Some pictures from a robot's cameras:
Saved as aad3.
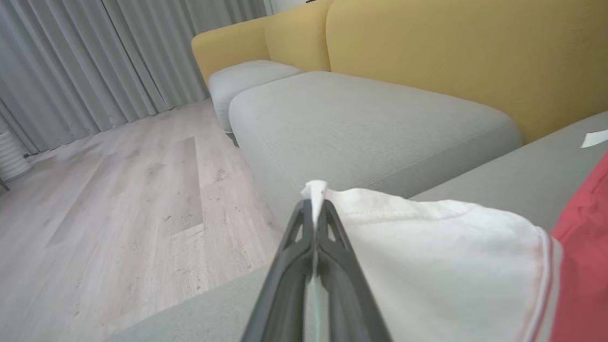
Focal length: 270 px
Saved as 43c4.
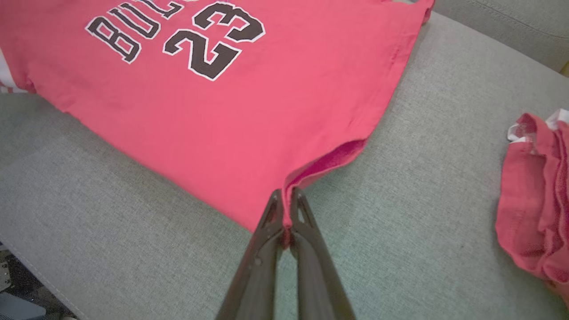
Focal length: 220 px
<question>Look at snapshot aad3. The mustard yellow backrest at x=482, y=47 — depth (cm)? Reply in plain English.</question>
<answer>66.1 centimeters from the camera.</answer>
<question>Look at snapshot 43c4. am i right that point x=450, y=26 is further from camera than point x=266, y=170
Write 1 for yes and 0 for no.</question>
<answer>1</answer>
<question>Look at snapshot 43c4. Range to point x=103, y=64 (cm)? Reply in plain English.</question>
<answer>That's 19.6 centimeters.</answer>
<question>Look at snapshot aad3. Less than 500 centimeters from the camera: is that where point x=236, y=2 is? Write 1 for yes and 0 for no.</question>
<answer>1</answer>
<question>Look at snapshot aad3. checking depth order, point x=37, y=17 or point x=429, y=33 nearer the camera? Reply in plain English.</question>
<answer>Going with point x=429, y=33.</answer>
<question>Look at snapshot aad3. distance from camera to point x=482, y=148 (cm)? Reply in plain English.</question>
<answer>Point x=482, y=148 sits about 54.2 centimeters away.</answer>
